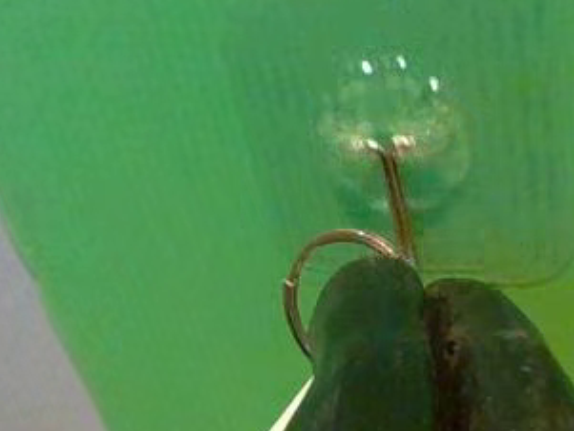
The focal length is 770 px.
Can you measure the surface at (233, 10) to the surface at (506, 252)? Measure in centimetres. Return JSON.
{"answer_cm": 6.4}
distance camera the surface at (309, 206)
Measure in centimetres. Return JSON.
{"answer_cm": 15.0}
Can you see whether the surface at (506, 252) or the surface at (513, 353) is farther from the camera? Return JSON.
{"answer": "surface at (506, 252)"}
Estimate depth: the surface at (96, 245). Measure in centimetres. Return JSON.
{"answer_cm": 18.8}
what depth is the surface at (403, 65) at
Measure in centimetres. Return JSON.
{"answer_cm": 12.6}
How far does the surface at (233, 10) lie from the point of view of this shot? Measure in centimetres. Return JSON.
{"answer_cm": 13.9}
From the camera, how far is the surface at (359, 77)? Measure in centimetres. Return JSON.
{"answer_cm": 13.0}
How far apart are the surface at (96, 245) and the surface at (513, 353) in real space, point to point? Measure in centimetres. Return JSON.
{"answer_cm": 13.5}
